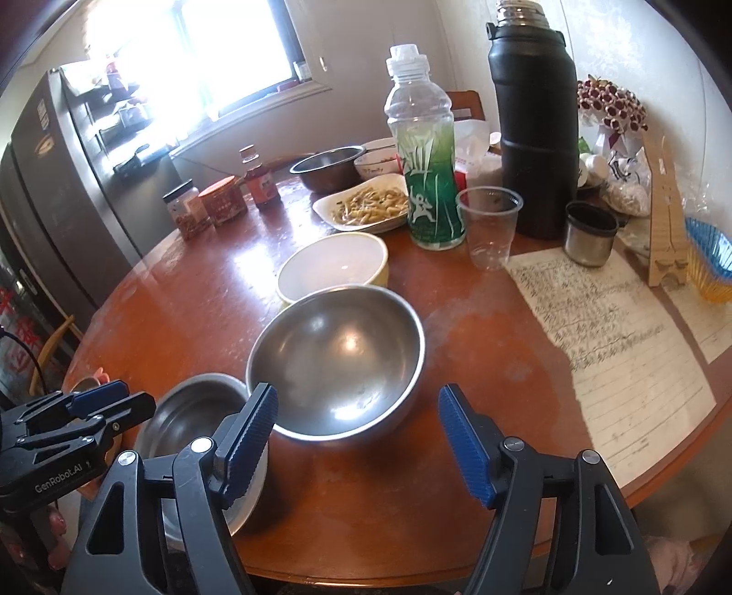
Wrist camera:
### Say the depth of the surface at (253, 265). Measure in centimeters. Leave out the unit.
40.9

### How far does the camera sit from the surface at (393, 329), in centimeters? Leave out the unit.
18.9

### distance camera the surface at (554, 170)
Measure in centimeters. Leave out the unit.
22.2

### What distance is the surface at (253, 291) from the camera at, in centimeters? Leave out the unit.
35.7

